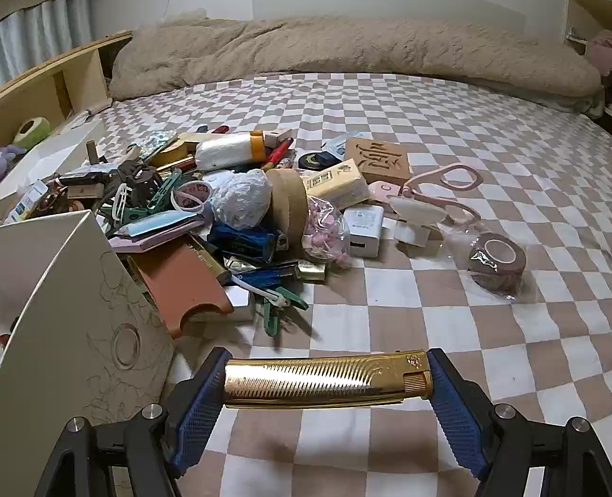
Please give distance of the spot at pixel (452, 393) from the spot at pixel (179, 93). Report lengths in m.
1.033 metres
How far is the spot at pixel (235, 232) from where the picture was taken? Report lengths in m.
0.249 metres
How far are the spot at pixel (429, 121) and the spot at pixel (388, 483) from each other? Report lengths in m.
0.564 metres
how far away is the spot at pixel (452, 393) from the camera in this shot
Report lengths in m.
0.076 metres
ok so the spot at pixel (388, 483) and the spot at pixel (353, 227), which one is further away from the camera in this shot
the spot at pixel (353, 227)
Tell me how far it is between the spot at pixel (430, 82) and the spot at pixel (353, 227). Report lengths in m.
0.778 metres
